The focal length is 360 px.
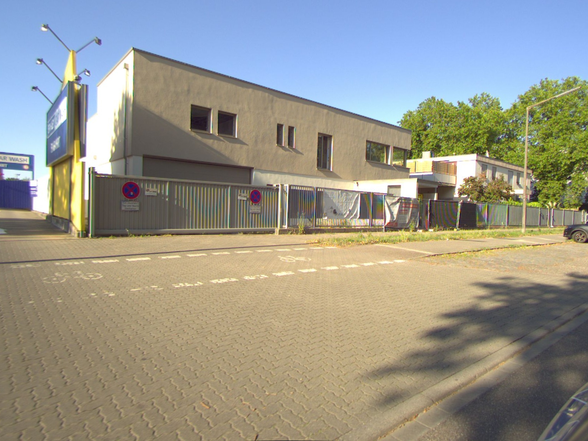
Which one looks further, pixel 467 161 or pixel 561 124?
pixel 561 124

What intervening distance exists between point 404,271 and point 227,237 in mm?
6562

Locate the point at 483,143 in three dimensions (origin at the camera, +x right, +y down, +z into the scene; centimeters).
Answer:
(2858, -1118, 5529)

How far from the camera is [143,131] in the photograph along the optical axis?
54.2 feet

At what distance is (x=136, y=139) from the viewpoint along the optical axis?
1632 centimetres

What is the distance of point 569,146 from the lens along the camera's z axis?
44.5 m

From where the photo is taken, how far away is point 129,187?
12.1 m

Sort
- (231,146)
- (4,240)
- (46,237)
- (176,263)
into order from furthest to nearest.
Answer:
(231,146)
(46,237)
(4,240)
(176,263)

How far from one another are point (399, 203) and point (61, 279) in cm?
1795

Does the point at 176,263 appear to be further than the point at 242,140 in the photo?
No

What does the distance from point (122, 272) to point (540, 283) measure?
28.2 feet

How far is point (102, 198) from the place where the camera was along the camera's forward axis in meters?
11.7

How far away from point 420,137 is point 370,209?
47673 mm

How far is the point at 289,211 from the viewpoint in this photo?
1593 cm

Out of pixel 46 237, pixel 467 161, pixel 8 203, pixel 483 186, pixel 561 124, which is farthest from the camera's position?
pixel 561 124

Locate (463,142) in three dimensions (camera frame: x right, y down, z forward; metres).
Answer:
(24.52, -10.95, 53.07)

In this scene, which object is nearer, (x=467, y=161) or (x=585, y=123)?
(x=467, y=161)

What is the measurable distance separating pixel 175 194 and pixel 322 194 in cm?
693

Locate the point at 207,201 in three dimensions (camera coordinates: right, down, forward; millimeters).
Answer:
(-3333, -689, 13951)

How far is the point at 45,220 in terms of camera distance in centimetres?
1649

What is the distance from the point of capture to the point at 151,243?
10447 mm

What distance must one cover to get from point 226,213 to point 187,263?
6.67 metres

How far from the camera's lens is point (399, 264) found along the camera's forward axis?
9.34 metres
